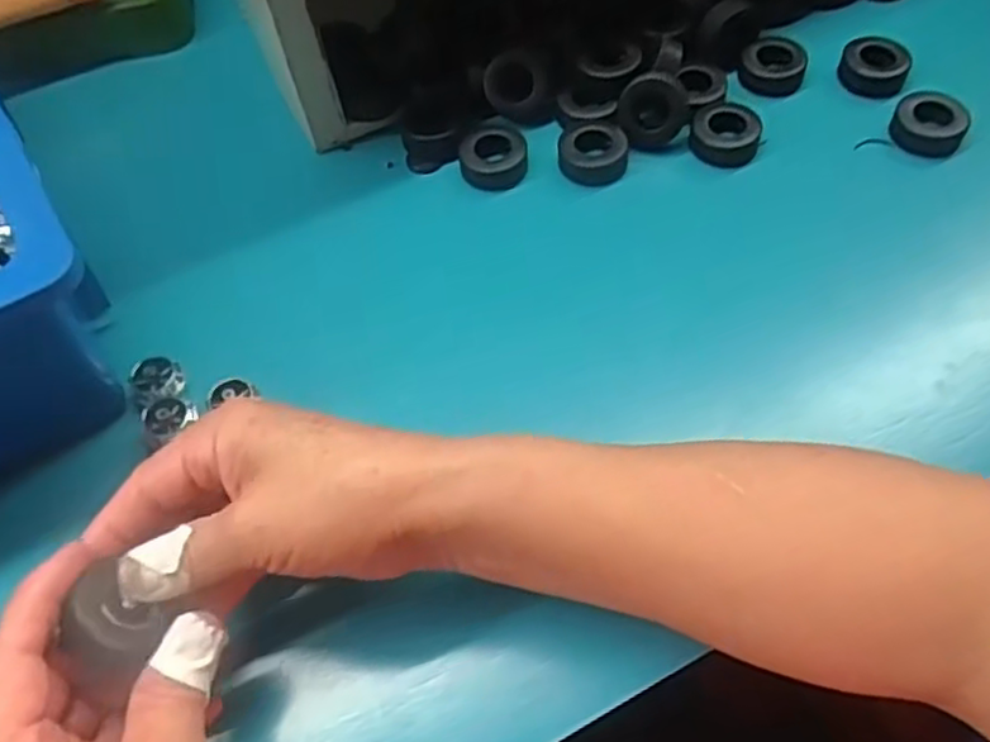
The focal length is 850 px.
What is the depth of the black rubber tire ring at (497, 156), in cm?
47.7
